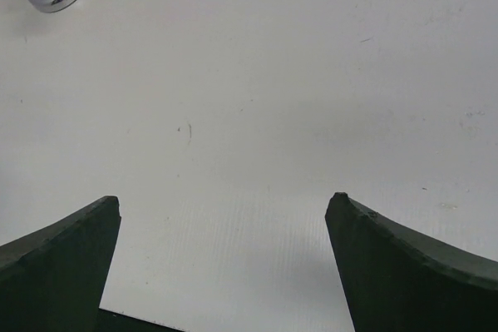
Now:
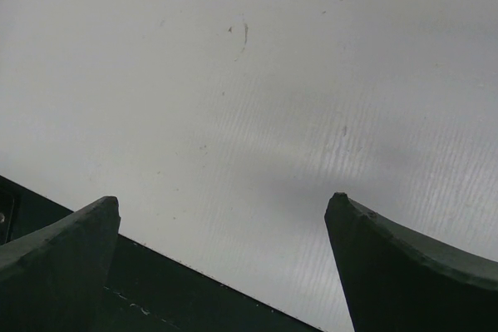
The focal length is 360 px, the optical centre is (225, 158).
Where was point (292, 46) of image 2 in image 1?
[223, 134]
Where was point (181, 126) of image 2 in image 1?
[148, 205]
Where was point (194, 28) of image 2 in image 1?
[153, 132]
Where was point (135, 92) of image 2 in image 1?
[110, 185]
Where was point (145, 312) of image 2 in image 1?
out of view
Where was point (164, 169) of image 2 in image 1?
[136, 243]
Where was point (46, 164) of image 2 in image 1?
hidden
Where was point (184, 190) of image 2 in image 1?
[154, 257]
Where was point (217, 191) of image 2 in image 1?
[180, 253]
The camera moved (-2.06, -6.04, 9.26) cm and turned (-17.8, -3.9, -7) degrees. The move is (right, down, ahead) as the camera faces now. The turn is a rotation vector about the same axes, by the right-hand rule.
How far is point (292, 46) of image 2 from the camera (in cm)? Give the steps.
In image 1: (223, 134)
Lens distortion: small
Corrected for the turn = (223, 134) rotated by (17.8, 3.9, 7) degrees = (259, 17)
Parallax in x = 259 - 292 = -33 px
Pixels from centre = 259 - 225 = 34 px
Depth = (focal length × move right - pixels from centre × move ahead) / parallax = (360 × (-2.06) - 34 × 9.26) / (-33) = (-741.6 - 314.84) / (-33) = -1056.44 / (-33) = 32.0 cm
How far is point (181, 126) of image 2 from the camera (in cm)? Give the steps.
In image 1: (148, 205)
Lens distortion: small
Corrected for the turn = (148, 205) rotated by (17.8, 3.9, 7) degrees = (174, 84)
Parallax in y = 84 - 126 = -42 px
Pixels from centre = 84 - 158 = -74 px
Depth = (focal length × move down - pixels from centre × move ahead) / parallax = (360 × (-6.04) - (-74) × 9.26) / (-42) = (-2174.4 - (-685.24)) / (-42) = -1489.16 / (-42) = 35.5 cm
